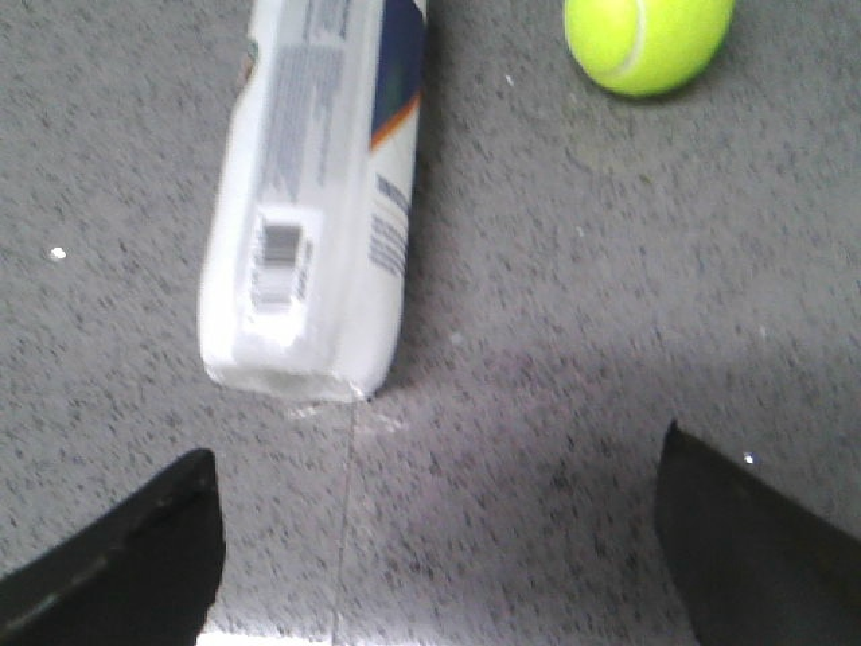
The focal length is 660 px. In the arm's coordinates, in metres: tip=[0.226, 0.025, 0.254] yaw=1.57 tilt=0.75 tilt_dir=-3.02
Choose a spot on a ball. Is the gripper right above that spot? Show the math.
Ball: at (641, 47)
Where the gripper would land: (489, 536)
Gap right in the image ≈ 0.071 m
Gap up in the image ≈ 0.176 m
Image right, in the arm's axes = (cos(yaw), sin(yaw)) = (cos(1.57), sin(1.57)) = (0.001, 1.000)
Image up, in the arm's axes = (-sin(yaw), cos(yaw)) = (-1.000, 0.001)
Move = gap right × image right + gap up × image up = 0.071 × (0.001, 1.000) + 0.176 × (-1.000, 0.001) = (-0.176, 0.071) m
New position = tip + move = (0.226, 0.025) + (-0.176, 0.071) = (0.050, 0.096) m
Distance to move = √((-0.176)² + 0.071²) = 0.190 m
Lined up (within 0.02 m)? 0.190 ≥ 0.02, so no
